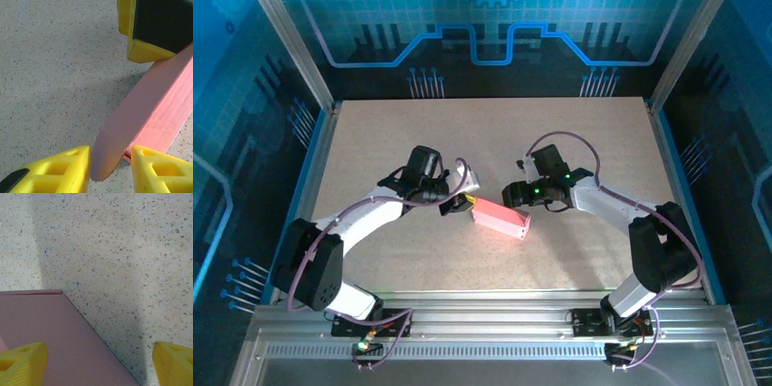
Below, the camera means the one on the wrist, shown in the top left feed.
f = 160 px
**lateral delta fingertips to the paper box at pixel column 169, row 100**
Around 52 mm right.

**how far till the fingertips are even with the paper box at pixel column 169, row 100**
That'd be 55 mm.

